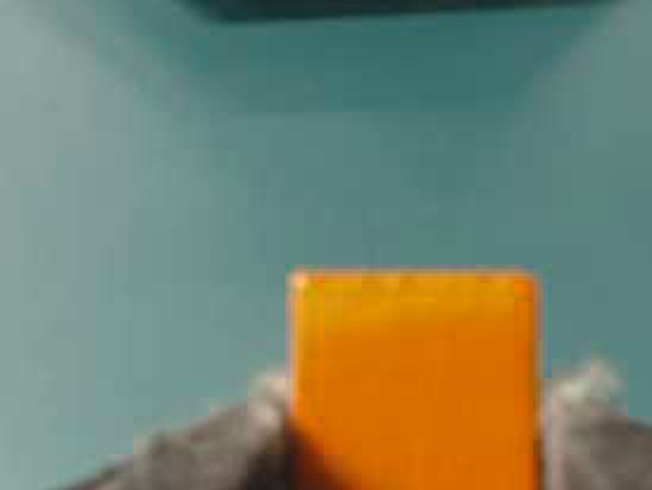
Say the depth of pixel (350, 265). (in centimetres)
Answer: Around 30.3 centimetres.
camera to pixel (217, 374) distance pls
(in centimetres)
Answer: Around 29.5 centimetres.
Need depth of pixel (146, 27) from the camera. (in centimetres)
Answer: Around 33.3 centimetres.
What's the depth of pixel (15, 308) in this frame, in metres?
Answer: Around 0.305 metres.
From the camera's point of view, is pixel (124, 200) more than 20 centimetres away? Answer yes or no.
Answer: Yes.
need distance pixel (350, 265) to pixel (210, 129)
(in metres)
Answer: Around 0.043 metres.
